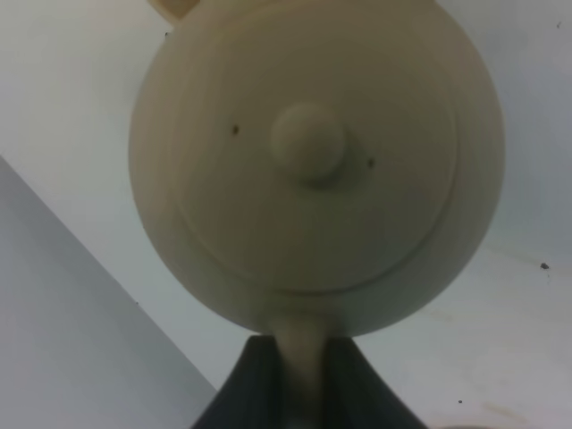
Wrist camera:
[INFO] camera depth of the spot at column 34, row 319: 37.9 cm
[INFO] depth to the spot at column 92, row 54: 26.8 cm
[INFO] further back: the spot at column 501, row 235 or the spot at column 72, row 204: the spot at column 72, row 204
